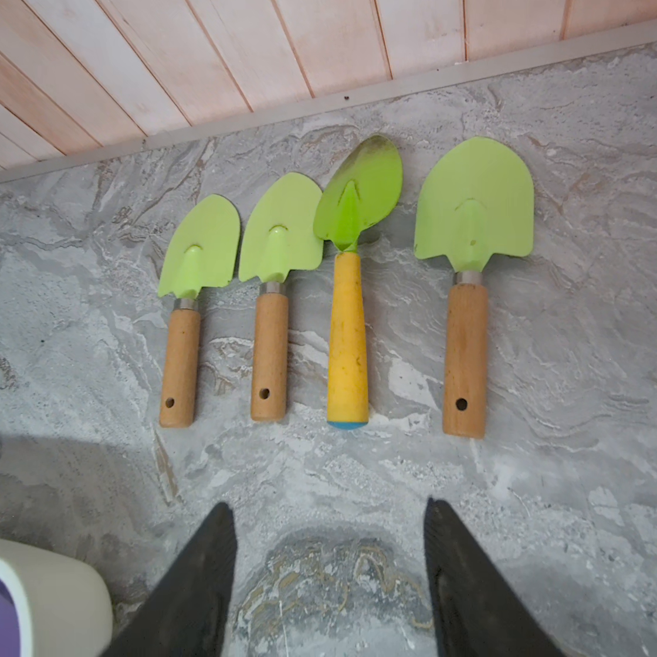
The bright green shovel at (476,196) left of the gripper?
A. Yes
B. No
B
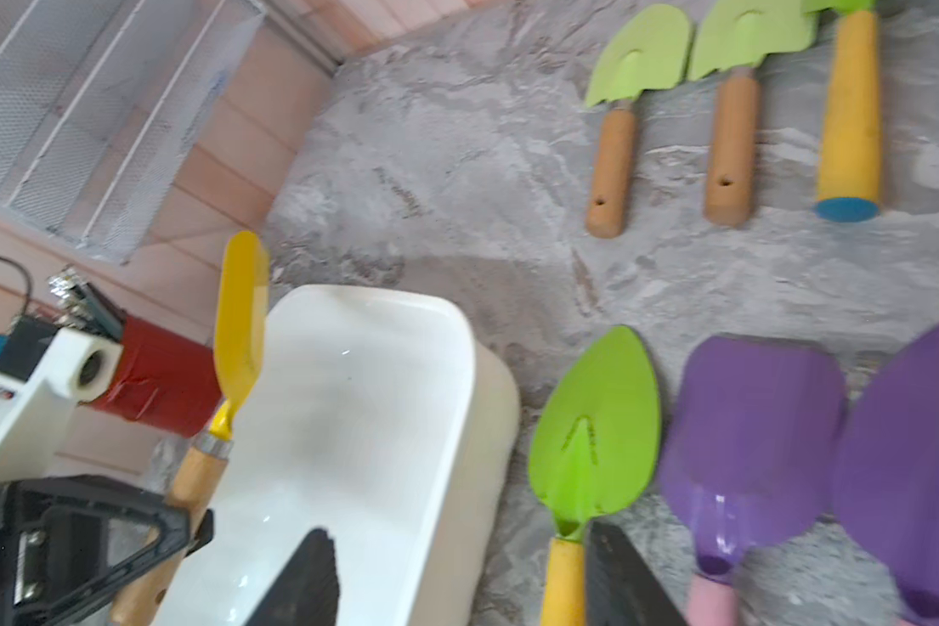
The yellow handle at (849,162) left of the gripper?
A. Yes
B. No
B
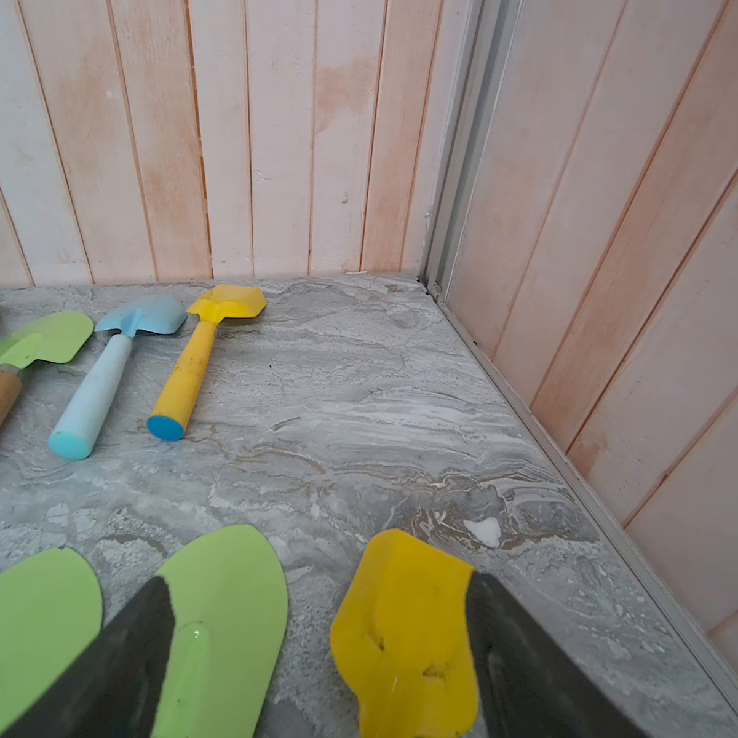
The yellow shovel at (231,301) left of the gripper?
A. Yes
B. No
A
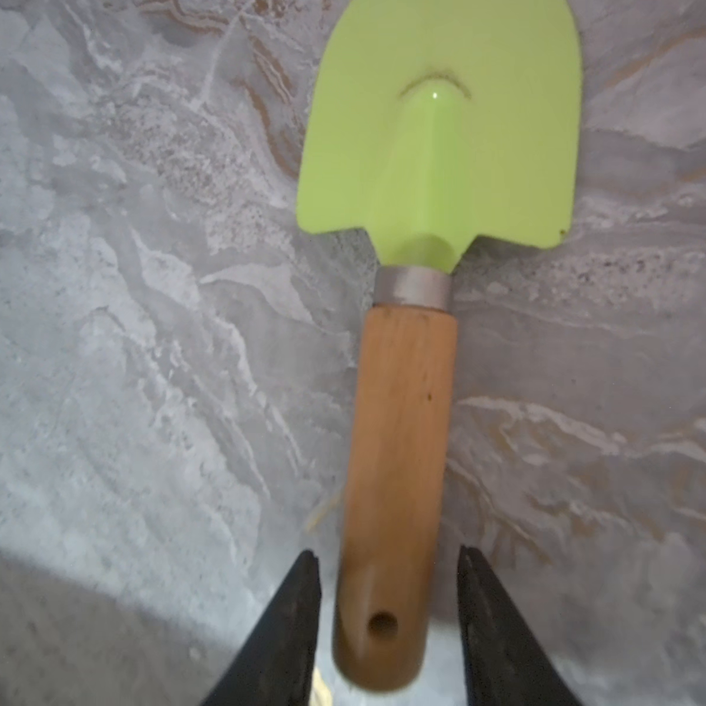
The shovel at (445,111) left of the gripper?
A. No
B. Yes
A
